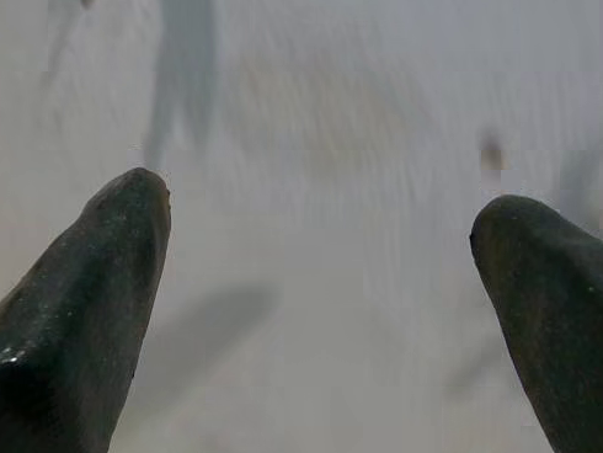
Operator: How far are the spot at pixel column 135, row 6 and the spot at pixel column 263, row 249 from each other in centimetres?
Robot: 11.2 centimetres.
Operator: Estimate the camera's range to the spot at pixel column 374, row 156. [centimetres]
Robot: 15.9 centimetres.
Operator: Which of the two, the spot at pixel column 346, row 20 or the spot at pixel column 163, row 90, is further from the camera?
Robot: The spot at pixel column 163, row 90.
